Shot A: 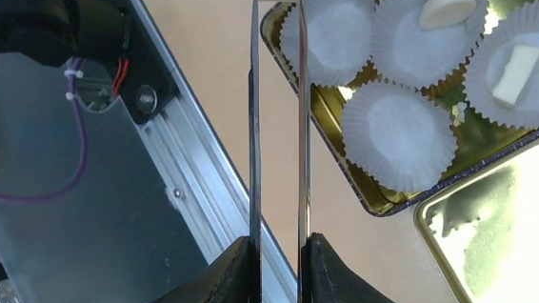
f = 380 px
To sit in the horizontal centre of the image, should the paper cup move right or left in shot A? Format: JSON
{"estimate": "left"}
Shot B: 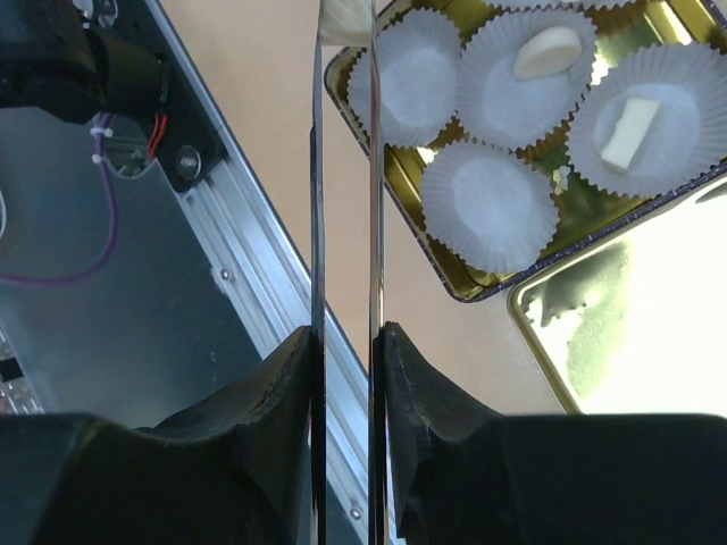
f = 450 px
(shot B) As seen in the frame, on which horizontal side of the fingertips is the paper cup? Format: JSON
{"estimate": "right"}
